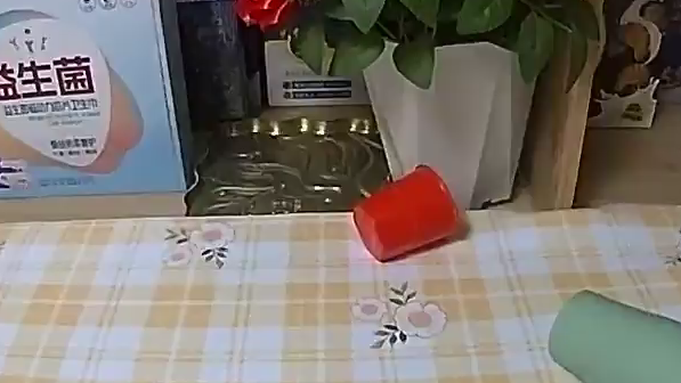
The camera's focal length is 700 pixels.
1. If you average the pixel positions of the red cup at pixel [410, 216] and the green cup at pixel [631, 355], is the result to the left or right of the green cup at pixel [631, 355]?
left
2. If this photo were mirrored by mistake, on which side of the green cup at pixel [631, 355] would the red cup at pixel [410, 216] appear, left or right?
right
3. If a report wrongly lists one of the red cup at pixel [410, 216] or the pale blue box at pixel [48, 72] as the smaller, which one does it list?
the pale blue box
